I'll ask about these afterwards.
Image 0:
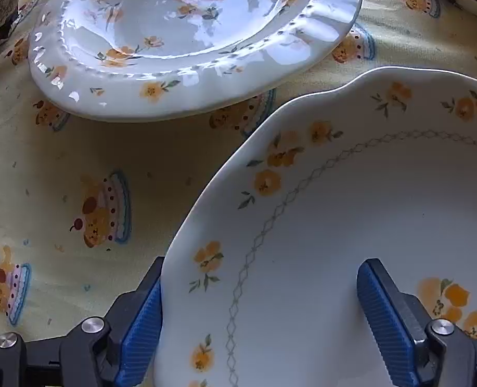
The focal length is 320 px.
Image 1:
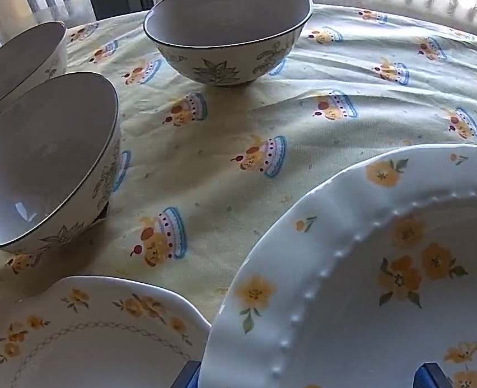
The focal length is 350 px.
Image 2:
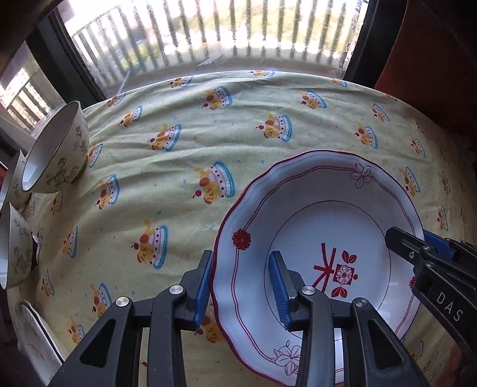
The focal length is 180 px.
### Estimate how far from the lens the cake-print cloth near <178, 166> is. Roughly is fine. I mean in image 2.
~16 centimeters

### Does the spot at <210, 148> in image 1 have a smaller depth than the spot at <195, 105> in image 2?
no

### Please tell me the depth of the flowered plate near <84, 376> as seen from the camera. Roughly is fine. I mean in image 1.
~17 centimeters

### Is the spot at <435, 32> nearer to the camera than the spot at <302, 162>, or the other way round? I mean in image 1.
the spot at <302, 162>

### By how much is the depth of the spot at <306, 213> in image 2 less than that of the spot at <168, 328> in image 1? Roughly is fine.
3 centimeters

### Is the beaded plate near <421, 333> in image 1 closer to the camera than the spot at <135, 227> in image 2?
yes

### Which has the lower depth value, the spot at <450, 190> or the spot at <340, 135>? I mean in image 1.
the spot at <450, 190>

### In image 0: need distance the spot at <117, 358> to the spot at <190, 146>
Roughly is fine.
~11 centimeters

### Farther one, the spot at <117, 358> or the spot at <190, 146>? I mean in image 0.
the spot at <190, 146>

